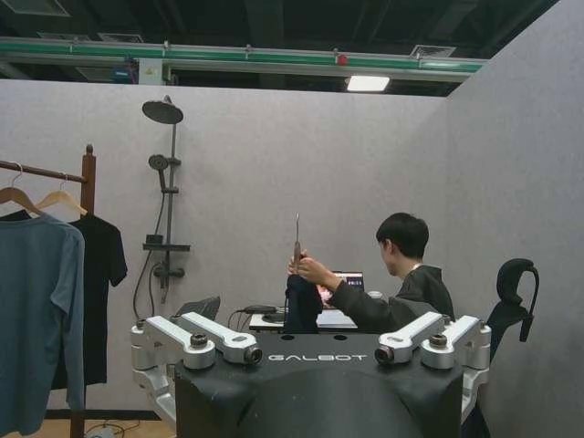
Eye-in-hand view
The photo places the spot at pixel <230, 207> at a depth of 2.38 meters.
The camera depth at the spot at pixel <357, 229> is 2.40 meters.
Comparing how far the spot at pixel <260, 33> and the spot at pixel <259, 304> are from the camera, the nearer is the spot at pixel <259, 304>.
Between the spot at pixel <142, 57> and the spot at pixel <443, 142>, the greater distance from the camera belongs to the spot at pixel <142, 57>.
